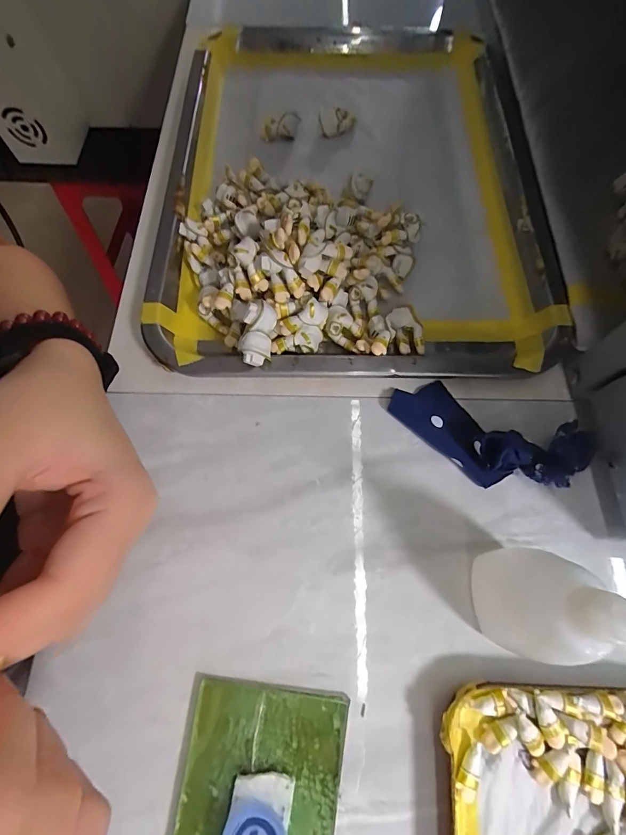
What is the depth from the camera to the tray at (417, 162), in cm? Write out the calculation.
Edges: (140, 312), (571, 312)
True size parallel to the image plane ≈ 32.2 cm
Apparent size = 571 − 140 = 431 px
Focal length ≈ 380 px
Depth = focal length × true size / apparent size = 380 × 32.2 / 431 = 28.4 cm
